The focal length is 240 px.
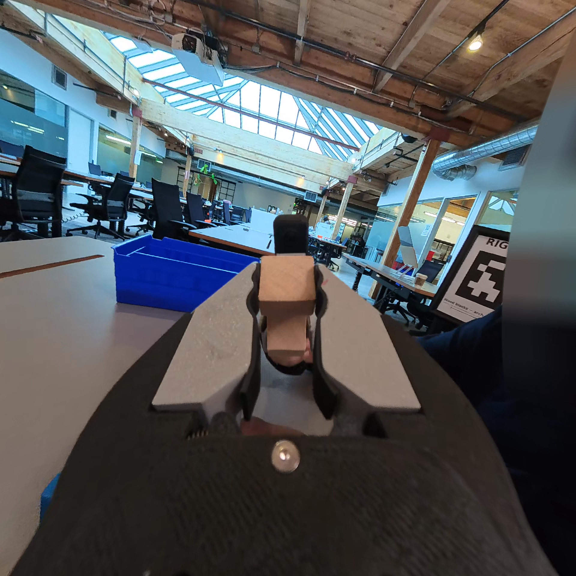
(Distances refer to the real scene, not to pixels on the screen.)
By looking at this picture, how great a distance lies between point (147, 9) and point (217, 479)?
5385 millimetres

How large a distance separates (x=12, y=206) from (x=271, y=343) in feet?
10.49

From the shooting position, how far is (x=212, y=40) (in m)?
3.13

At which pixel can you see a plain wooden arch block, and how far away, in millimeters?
(286, 280), 125 millimeters

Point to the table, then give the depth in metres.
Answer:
[62,327], 0.336 metres

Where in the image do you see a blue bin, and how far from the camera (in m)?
(174, 274), 0.436 m

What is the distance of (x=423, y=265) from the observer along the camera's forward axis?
370.1 centimetres

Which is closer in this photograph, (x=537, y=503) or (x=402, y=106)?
(x=537, y=503)

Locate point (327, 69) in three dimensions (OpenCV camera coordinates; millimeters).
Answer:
(587, -3255, 3595)

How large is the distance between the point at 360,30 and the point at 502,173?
2969 millimetres

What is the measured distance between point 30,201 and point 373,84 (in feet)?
14.95

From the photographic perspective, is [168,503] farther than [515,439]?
No

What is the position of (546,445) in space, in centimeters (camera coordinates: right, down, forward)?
(25.9, 15.8, 24.2)

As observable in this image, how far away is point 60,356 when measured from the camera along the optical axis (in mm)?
287

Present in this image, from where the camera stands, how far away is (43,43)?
4.75 m

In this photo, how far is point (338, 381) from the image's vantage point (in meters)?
0.07

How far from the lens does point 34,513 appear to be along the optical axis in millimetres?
157

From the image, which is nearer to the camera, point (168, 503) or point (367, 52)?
point (168, 503)

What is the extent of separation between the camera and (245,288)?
108mm

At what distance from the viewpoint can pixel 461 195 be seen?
4.56 m
